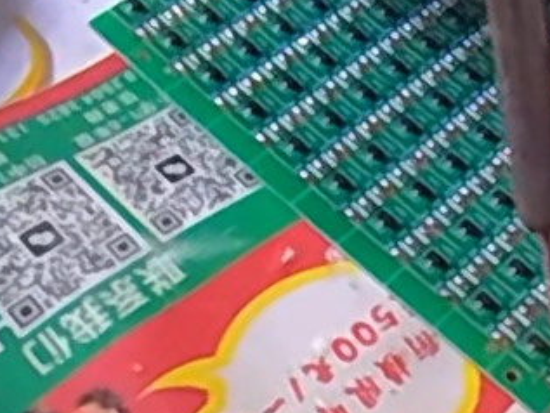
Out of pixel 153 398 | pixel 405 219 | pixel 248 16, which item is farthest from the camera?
pixel 248 16

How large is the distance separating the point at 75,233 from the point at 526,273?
0.070 m

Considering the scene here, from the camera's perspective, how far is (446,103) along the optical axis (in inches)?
7.37

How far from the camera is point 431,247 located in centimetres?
17.1

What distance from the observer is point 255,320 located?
0.164 metres

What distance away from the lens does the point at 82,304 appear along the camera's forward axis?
161 mm

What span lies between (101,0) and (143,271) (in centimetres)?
6.5

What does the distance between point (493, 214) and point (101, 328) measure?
0.212 ft

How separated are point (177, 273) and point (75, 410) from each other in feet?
0.086

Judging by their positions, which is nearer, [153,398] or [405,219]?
[153,398]

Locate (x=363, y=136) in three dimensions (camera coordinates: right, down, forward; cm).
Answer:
(1.5, -1.2, 18.3)

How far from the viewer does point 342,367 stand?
0.160 metres

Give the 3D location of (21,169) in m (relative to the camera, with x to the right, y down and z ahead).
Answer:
(-0.041, -0.006, 0.176)

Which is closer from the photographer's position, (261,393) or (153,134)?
(261,393)

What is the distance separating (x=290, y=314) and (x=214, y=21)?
58mm

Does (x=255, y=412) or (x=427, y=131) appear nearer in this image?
(x=255, y=412)

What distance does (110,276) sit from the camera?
0.164 m

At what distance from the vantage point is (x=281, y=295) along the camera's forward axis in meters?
0.166

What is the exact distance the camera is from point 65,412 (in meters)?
0.152

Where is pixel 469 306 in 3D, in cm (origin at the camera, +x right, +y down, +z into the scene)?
(3.0, 1.5, 16.5)

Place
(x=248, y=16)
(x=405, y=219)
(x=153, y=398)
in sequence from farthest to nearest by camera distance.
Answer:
(x=248, y=16) > (x=405, y=219) > (x=153, y=398)

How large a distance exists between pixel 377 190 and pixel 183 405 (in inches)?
1.90

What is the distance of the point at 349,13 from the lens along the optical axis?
0.646 feet
